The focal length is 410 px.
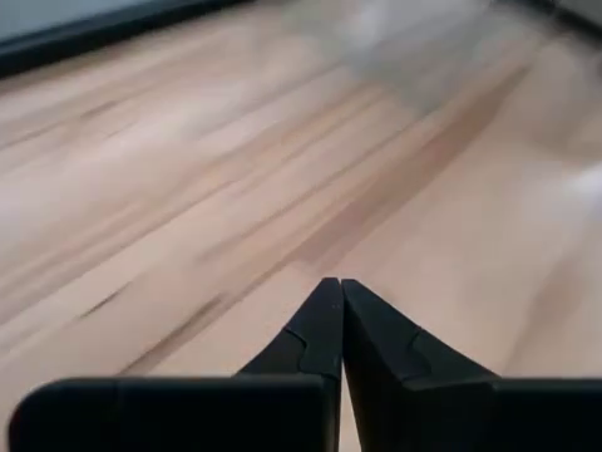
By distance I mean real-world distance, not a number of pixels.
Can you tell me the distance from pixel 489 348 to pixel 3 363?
0.264m

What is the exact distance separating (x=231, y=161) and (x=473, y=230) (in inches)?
7.37

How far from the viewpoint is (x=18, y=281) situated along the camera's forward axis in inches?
8.55

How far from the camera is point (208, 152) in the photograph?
0.300m

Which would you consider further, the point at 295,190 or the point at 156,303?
the point at 295,190

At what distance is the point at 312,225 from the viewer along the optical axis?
277mm

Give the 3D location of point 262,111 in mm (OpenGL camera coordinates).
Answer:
(-32, 95, -339)

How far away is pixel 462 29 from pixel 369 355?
1.772 feet

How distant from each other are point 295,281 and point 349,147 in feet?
0.445

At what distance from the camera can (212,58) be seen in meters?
0.370

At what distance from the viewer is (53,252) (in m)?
0.231

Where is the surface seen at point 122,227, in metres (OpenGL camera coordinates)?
(-0.110, -0.001, -0.249)

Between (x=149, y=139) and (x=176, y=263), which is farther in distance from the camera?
(x=149, y=139)

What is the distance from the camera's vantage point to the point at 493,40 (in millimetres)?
499

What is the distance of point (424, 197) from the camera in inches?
12.32

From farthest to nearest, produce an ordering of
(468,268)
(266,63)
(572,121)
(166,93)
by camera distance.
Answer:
1. (572,121)
2. (266,63)
3. (166,93)
4. (468,268)

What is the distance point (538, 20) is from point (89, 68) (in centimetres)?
57.7

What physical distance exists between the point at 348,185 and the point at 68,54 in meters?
0.249

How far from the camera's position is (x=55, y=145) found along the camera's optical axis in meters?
0.278

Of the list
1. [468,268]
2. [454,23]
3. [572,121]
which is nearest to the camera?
[468,268]

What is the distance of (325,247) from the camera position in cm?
26.8

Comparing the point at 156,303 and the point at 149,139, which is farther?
the point at 149,139

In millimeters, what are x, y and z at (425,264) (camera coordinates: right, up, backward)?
(85, -26, -276)
